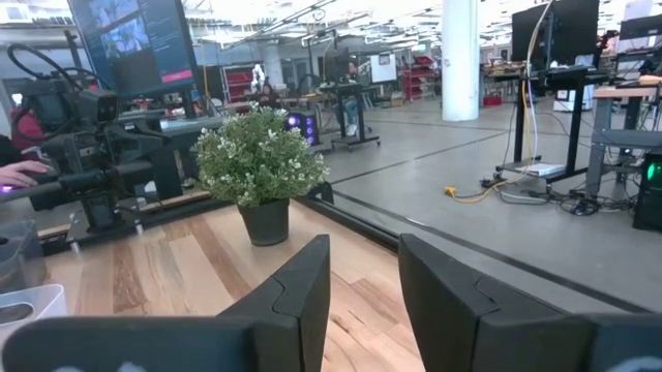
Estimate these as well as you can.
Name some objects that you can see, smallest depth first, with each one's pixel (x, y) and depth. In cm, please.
- clear plastic container: [19, 308]; 32.6 cm
- clear plastic container: [22, 262]; 44.4 cm
- green potted plant: [251, 162]; 47.3 cm
- wooden workbench: [199, 265]; 51.4 cm
- large black monitor: [142, 48]; 105.7 cm
- wooden workbench: [603, 92]; 220.6 cm
- large black monitor: [572, 25]; 257.2 cm
- black standing desk: [576, 81]; 263.5 cm
- large black monitor: [336, 61]; 481.4 cm
- red shelf: [238, 80]; 485.4 cm
- black standing desk: [341, 91]; 492.6 cm
- white column: [460, 51]; 496.9 cm
- white column: [270, 54]; 510.1 cm
- whiteboard: [383, 66]; 520.2 cm
- red shelf: [415, 78]; 562.3 cm

